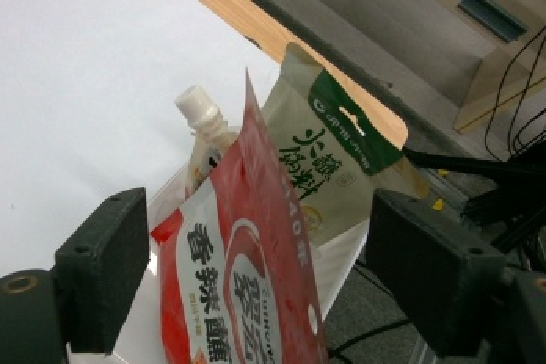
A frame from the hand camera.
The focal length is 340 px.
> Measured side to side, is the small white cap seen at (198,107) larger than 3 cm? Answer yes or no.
no
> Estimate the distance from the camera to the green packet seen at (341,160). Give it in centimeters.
I'd estimate 25.2 cm.
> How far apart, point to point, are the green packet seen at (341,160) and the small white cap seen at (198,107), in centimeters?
Just about 12.7 cm.
